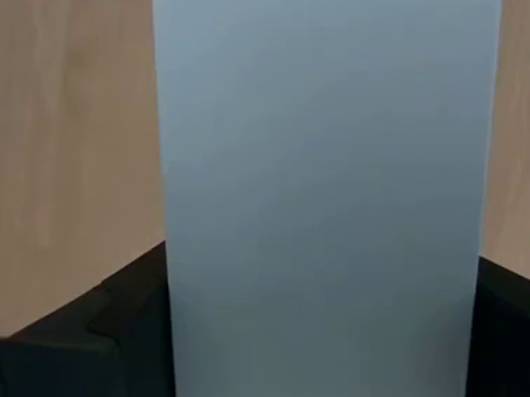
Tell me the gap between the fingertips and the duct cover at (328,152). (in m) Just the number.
0.047
